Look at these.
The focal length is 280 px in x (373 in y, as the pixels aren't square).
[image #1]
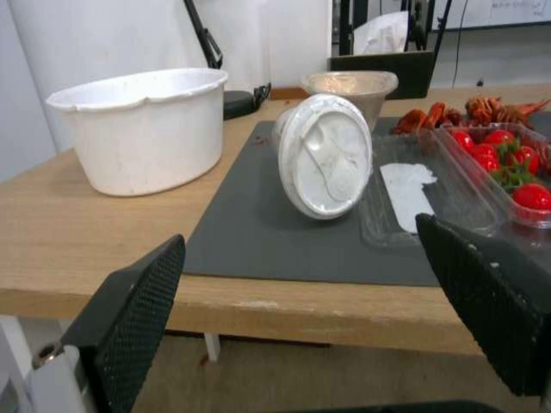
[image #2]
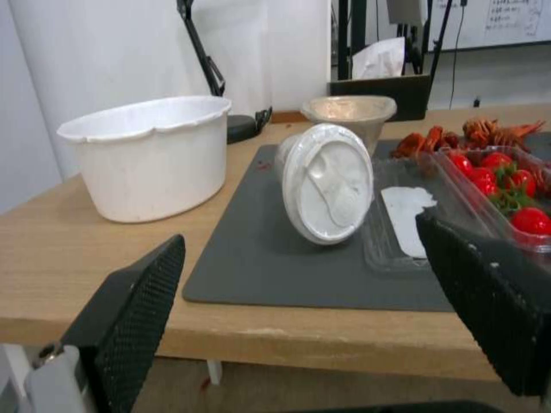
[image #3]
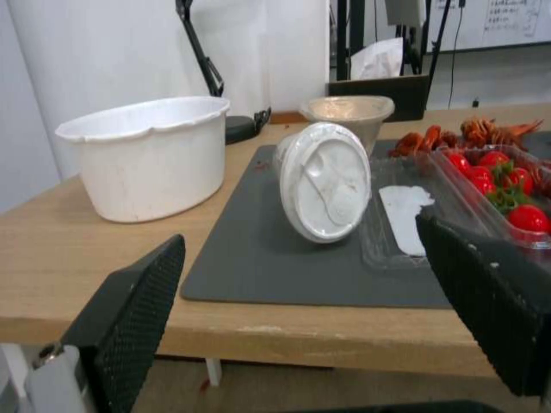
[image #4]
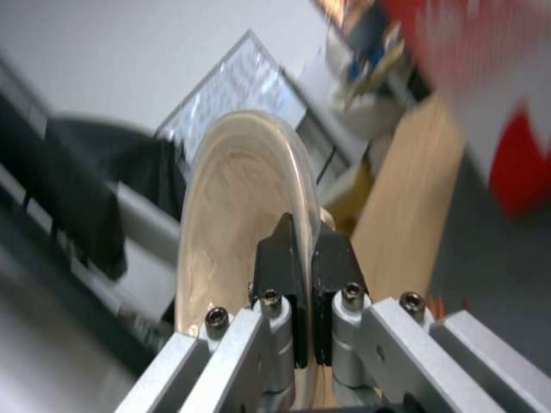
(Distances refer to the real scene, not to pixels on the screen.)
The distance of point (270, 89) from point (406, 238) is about 259 cm.
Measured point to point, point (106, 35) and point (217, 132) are 280 cm apart.
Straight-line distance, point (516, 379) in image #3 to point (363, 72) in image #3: 70 cm.
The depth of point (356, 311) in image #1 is 19 cm.
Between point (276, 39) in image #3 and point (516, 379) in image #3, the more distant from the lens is point (276, 39) in image #3.
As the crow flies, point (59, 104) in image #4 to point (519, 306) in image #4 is 271 cm.
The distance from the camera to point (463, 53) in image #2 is 239 cm.
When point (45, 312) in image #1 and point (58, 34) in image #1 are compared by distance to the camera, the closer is point (45, 312) in image #1.
